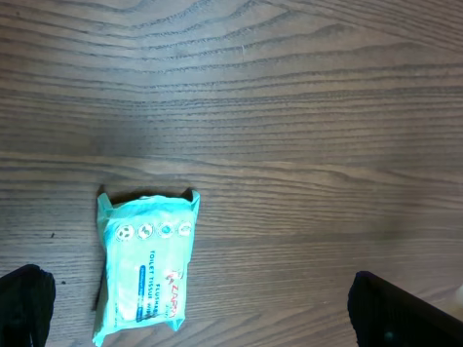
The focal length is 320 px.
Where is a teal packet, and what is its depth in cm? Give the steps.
Pixel: (145, 225)
Opposite edges: (105, 267), (187, 269)
Size in pixels = √((187 - 105)² + (269 - 267)²) = 82 px
Real size ≈ 6.4 cm
Depth = focal length · real size / size in pixels = 320 · 6.4 / 82 = 25.0 cm
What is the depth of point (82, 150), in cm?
22.1
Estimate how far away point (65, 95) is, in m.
0.206
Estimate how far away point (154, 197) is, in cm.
23.4
